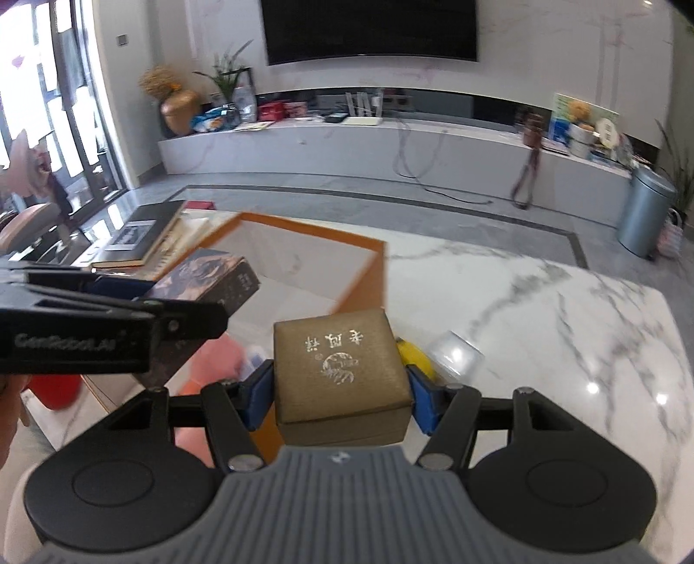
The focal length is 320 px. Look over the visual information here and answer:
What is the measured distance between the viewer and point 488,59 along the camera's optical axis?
48.57 inches

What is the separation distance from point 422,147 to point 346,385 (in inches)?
64.17

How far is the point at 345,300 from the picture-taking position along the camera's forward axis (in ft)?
0.927

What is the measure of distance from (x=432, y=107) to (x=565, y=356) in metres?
1.682

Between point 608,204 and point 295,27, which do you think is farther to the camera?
point 295,27

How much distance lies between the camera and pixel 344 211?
150.0 centimetres

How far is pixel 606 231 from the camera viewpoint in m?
1.266

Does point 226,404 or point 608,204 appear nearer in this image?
point 226,404

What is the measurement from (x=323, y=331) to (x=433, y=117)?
71.97 inches

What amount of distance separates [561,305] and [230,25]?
2.299 m

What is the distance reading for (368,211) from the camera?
1.481m

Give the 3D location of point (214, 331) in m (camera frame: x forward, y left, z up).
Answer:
(0.150, 0.062, -0.019)

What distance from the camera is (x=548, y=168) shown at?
1293 mm

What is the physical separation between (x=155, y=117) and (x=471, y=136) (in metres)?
2.345

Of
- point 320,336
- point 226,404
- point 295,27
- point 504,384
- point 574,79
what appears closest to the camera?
point 226,404

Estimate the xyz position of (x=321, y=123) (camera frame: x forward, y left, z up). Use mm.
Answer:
(1655, 116, 956)

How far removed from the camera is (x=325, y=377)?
123 millimetres

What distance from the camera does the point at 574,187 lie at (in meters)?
1.281

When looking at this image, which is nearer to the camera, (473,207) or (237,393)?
(237,393)

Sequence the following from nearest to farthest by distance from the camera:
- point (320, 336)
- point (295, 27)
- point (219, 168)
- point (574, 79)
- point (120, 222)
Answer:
point (320, 336) → point (574, 79) → point (295, 27) → point (120, 222) → point (219, 168)

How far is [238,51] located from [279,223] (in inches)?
78.41

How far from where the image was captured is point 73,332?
0.077 m

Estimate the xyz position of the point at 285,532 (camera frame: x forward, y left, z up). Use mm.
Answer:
(39, 9, -36)
